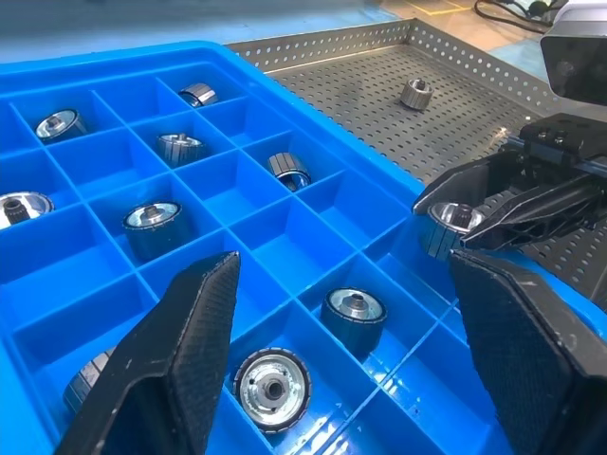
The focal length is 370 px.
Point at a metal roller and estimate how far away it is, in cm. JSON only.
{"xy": [415, 95], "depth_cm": 43.3}
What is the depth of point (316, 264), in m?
0.245
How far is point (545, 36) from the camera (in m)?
0.184
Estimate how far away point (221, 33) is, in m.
0.496
